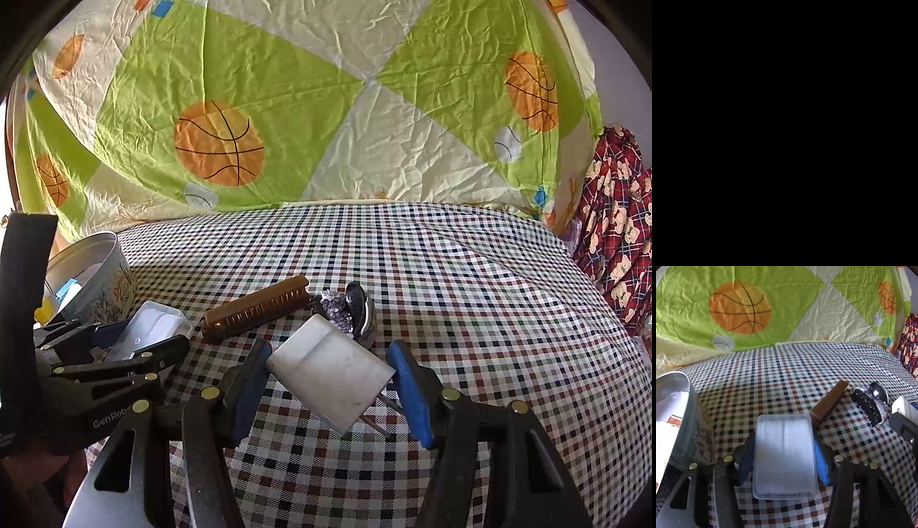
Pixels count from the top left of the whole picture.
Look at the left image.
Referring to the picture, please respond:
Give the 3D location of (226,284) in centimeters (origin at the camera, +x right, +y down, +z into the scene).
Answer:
(-11.1, 0.4, 25.6)

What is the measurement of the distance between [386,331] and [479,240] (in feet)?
0.72

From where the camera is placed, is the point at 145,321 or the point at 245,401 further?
the point at 145,321

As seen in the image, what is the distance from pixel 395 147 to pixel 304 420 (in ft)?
1.23

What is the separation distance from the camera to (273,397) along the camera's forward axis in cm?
15.2

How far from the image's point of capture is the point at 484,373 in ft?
0.50

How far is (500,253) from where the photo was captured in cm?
28.3

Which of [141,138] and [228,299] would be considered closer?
[228,299]

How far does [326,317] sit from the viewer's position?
0.580 ft

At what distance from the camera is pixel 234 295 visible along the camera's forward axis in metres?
0.24

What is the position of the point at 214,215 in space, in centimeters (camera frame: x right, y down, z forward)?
(-21.5, -12.2, 42.4)

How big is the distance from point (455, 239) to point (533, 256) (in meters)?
0.13

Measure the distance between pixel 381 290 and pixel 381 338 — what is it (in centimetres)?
5.9

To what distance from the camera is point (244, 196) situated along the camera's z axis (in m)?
0.40

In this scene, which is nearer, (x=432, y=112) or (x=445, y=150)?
(x=432, y=112)

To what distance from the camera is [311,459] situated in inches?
4.62

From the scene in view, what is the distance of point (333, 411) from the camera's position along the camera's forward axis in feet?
0.30
